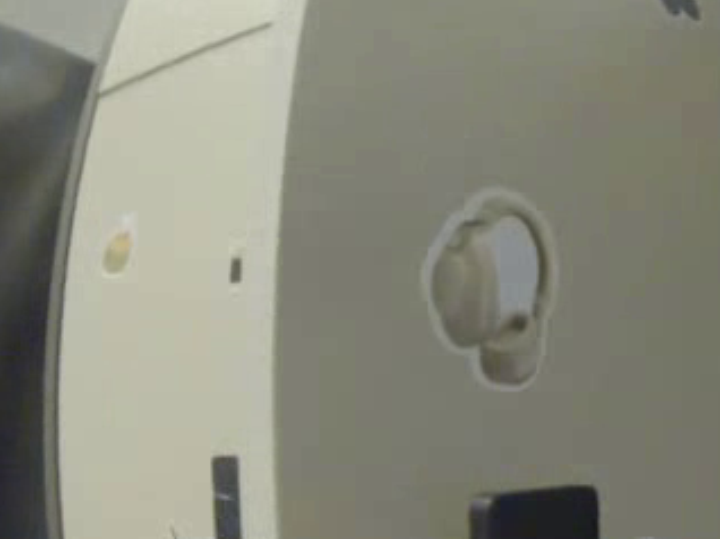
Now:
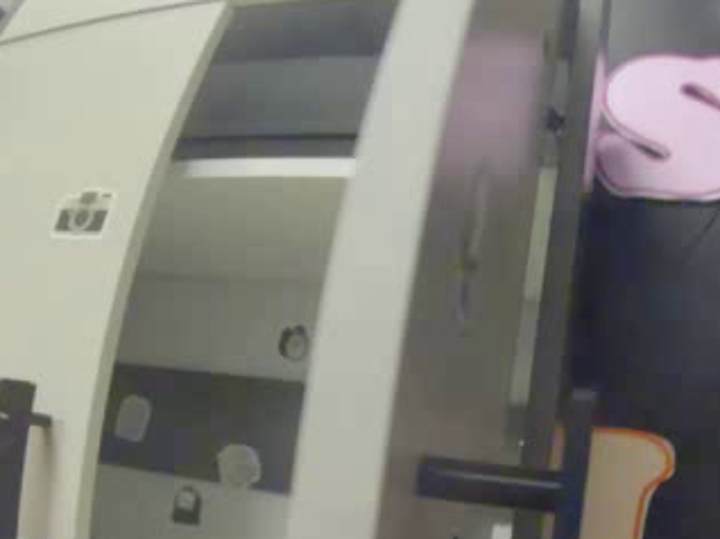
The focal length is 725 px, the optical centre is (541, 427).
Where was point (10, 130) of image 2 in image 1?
[139, 184]
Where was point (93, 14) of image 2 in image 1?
[179, 52]
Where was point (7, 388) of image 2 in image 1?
[220, 465]
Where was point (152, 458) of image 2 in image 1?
hidden
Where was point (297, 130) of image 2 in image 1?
hidden
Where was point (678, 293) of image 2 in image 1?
out of view
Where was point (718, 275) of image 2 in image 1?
out of view
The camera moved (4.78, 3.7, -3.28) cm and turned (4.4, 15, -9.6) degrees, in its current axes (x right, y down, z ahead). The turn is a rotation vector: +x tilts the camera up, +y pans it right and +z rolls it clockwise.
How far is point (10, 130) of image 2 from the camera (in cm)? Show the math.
Same point in image 1: (139, 184)
Lens distortion: too large to triangulate
Depth ≈ 40.9 cm
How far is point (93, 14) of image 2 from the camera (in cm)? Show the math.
Same point in image 1: (179, 52)
Lens distortion: too large to triangulate
Depth ≈ 42.1 cm
